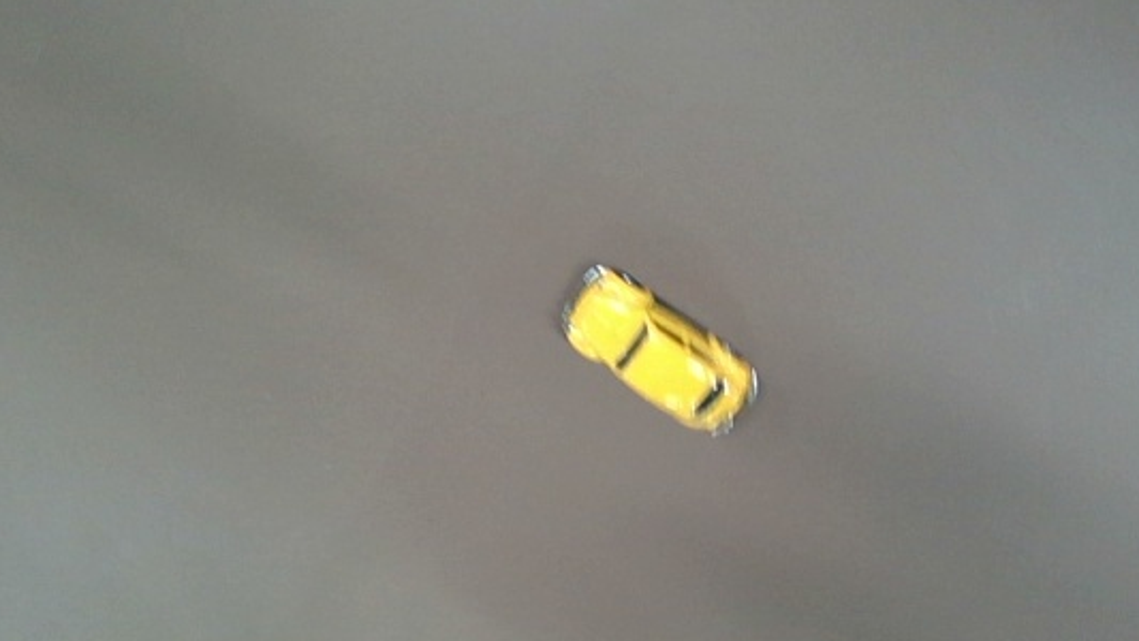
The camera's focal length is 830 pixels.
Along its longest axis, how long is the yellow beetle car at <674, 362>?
11.0 cm
